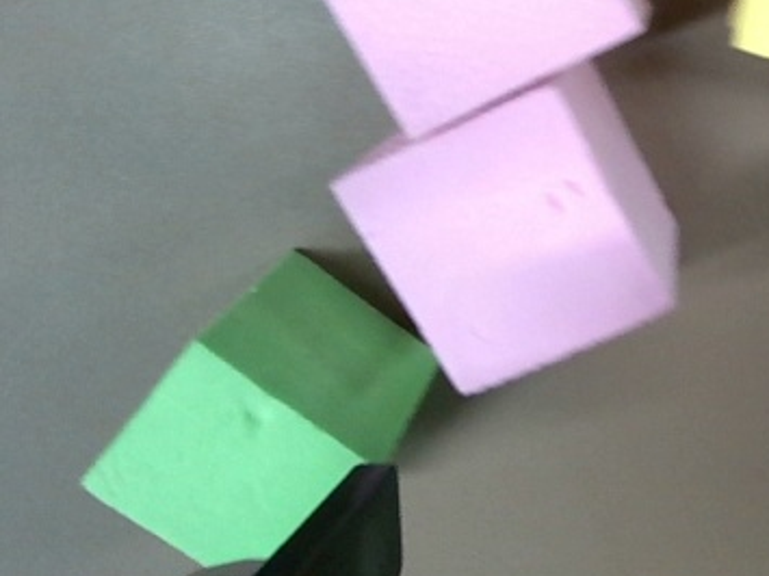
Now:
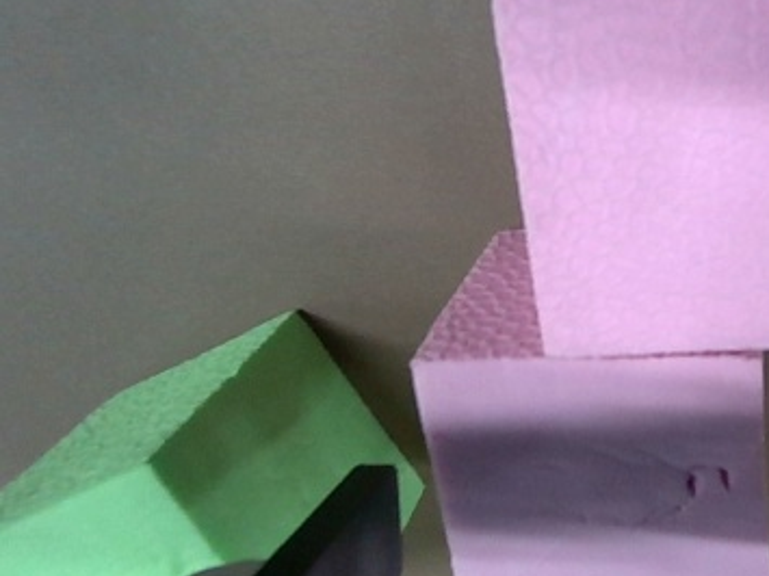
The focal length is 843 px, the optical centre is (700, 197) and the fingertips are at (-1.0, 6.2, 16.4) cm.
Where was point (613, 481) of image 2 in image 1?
[499, 222]
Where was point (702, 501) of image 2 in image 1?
[569, 212]
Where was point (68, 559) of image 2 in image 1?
[173, 435]
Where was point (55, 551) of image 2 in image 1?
[162, 431]
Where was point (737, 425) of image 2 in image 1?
[562, 142]
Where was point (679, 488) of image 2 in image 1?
[546, 209]
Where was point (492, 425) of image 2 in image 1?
[402, 211]
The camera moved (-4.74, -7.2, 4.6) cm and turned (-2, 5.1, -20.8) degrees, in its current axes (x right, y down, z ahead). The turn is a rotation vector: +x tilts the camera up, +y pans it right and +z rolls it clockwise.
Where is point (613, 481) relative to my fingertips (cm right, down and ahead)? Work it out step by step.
Match in image 1: (499, 222)
Lens distortion: small
Corrected for the turn = (499, 222) rotated by (2, -5.1, 20.8) degrees = (429, 105)
Disparity in y = 105 - 481 = -376 px
Pixels from centre = 105 - 197 = -92 px
Depth = (focal length × move down - pixels from centre × move ahead) / disparity = (843 × (-7.2) - (-92) × 4.6) / (-376) = (-6069.6 - (-423.2)) / (-376) = -5646.4 / (-376) = 15.0 cm
Right of the camera = (x - centre x) × depth / focal length = (613 - 700) × 15.0 / 843 = -1.5 cm
Down from the camera = (y - centre y) × depth / focal length = (481 - 197) × 15.0 / 843 = 5.1 cm
From the fingertips = (right, down, depth) - fingertips = (-1.5, 5.1, 15.0) - (-1.0, 6.2, 16.4) = (-0.5, -1.1, -1.4) cm
If I closed now, would that point be between the fingertips? maybe
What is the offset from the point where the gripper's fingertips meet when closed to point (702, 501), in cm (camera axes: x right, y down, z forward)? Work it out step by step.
Match in image 1: (569, 212)
Lens distortion: small
Corrected for the turn = (569, 212) rotated by (2, -5.1, 20.8) degrees = (501, 121)
Disparity in y = 121 - 501 = -380 px
Pixels from centre = 121 - 197 = -76 px
Depth = (focal length × move down - pixels from centre × move ahead) / disparity = (843 × (-7.2) - (-76) × 4.6) / (-380) = (-6069.6 - (-349.6)) / (-380) = -5720 / (-380) = 15.1 cm
Right of the camera = (x - centre x) × depth / focal length = (702 - 700) × 15.1 / 843 = 0.0 cm
Down from the camera = (y - centre y) × depth / focal length = (501 - 197) × 15.1 / 843 = 5.4 cm
From the fingertips = (right, down, depth) - fingertips = (0.0, 5.4, 15.1) - (-1.0, 6.2, 16.4) = (1.0, -0.8, -1.3) cm
If I closed now, would that point be between the fingertips? yes
